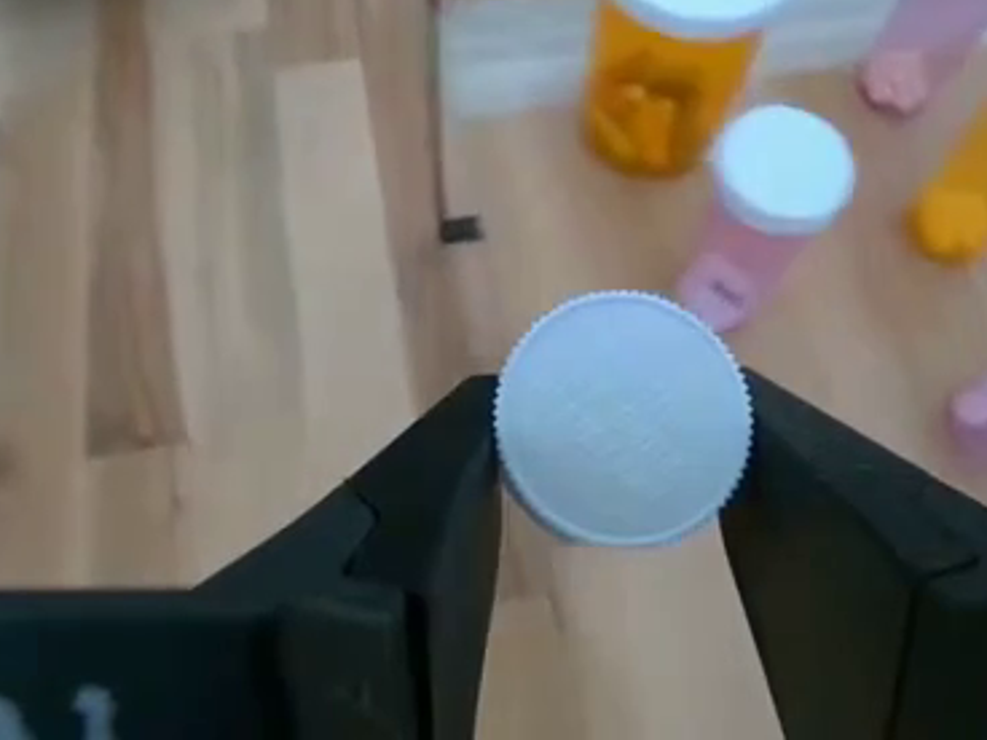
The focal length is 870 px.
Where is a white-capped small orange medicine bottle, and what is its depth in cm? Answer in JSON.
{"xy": [623, 419], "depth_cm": 8.6}
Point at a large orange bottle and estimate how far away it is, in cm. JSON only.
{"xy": [685, 22], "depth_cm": 18.2}
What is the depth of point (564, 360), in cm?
8.7
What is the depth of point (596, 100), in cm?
22.9
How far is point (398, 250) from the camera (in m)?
0.390
